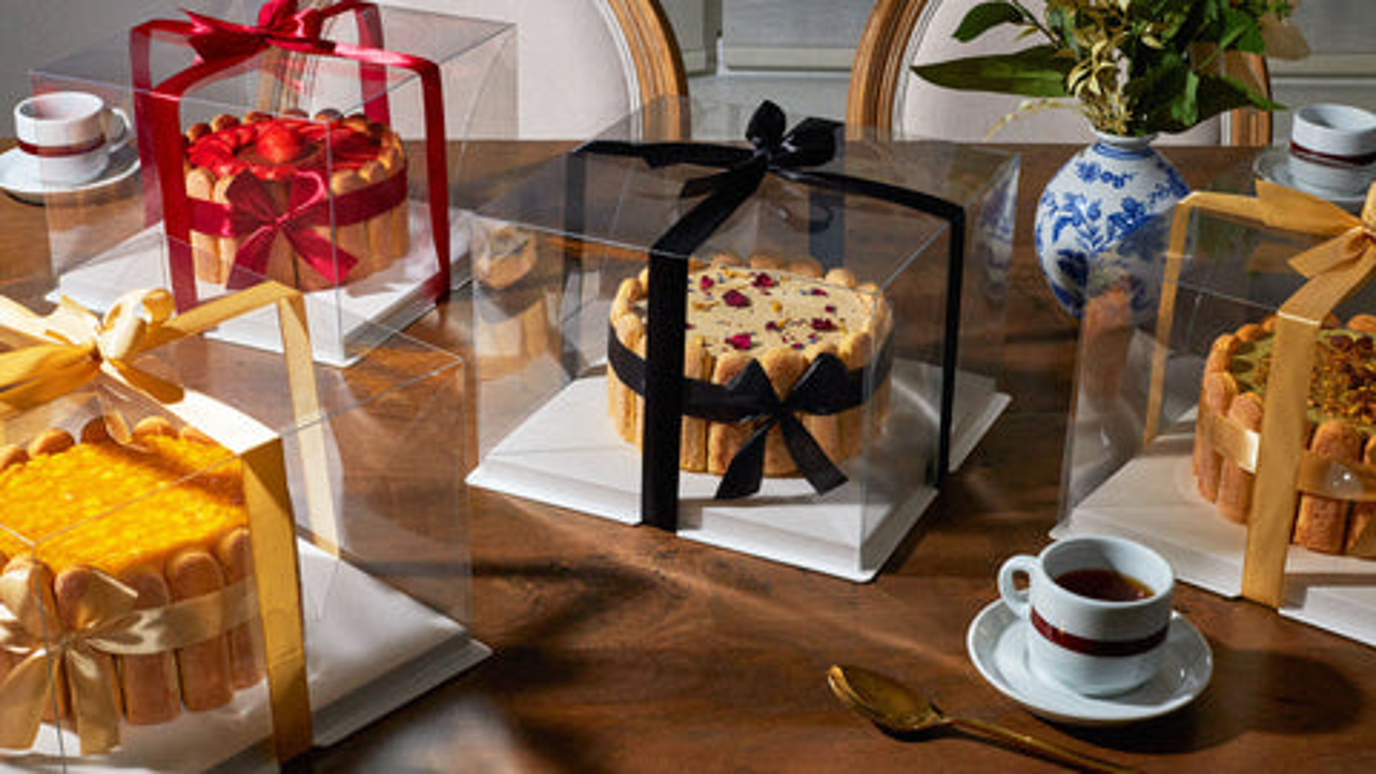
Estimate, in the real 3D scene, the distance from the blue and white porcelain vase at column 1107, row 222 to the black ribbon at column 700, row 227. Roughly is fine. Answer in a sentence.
The distance separating the blue and white porcelain vase at column 1107, row 222 and the black ribbon at column 700, row 227 is roughly 1ft.
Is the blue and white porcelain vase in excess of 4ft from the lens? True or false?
True.
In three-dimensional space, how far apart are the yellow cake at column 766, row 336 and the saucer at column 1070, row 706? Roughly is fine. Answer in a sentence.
The straight-line distance between the yellow cake at column 766, row 336 and the saucer at column 1070, row 706 is 1ft.
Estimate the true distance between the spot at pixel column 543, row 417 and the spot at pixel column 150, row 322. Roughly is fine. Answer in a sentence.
From the spot at pixel column 543, row 417 to the spot at pixel column 150, row 322 it is 1ft.
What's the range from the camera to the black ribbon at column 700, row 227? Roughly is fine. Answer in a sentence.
The black ribbon at column 700, row 227 has a depth from the camera of 5ft.
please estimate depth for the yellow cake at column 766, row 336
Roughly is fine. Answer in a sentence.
The camera is separated from the yellow cake at column 766, row 336 by 5ft.
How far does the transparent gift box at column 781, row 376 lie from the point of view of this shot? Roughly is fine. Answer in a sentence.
The transparent gift box at column 781, row 376 appears at a camera distance of 5ft.
